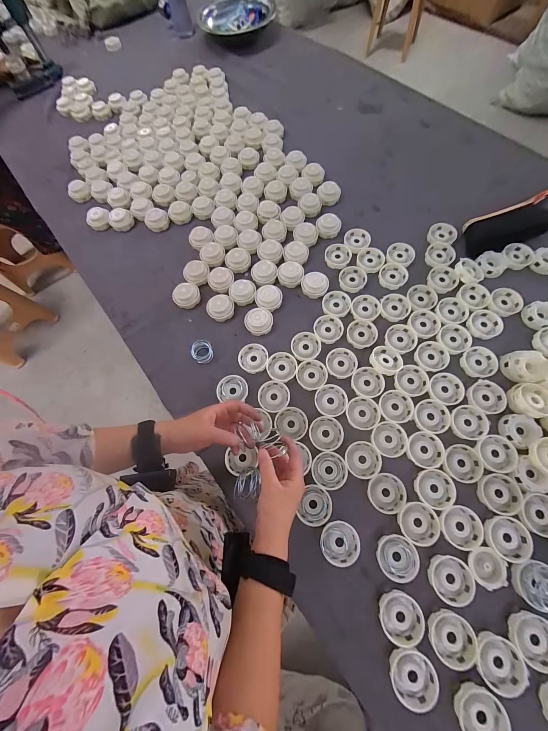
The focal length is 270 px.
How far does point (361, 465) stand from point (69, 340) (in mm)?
1511

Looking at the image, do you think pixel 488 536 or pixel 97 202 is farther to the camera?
pixel 97 202

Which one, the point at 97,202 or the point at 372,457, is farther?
the point at 97,202

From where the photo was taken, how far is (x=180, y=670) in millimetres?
181

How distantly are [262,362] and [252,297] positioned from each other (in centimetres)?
15.0

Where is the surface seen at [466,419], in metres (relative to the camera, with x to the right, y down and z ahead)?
(0.350, 0.096, 0.495)

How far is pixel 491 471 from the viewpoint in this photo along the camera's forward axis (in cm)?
46.2

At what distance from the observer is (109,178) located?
741mm

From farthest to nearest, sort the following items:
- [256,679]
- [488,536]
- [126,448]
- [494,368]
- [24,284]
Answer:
[24,284] > [494,368] > [488,536] > [126,448] > [256,679]

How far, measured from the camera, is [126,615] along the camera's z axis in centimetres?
18.4

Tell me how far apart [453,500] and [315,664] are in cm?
72.4

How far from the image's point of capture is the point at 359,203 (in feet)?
3.802

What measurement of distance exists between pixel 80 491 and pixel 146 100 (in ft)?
3.738

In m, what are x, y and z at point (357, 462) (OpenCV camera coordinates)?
(0.150, 0.170, 0.487)

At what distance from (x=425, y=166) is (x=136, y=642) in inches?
54.41

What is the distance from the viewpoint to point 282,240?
66.0cm

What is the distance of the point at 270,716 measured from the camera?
0.234 meters

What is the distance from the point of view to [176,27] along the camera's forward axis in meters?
0.945

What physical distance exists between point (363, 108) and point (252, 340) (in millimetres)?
858

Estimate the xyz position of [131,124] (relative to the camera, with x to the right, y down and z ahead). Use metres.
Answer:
(-0.432, -0.732, 0.803)

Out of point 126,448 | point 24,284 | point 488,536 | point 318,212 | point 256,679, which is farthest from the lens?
point 24,284

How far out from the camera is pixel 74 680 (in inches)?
5.91
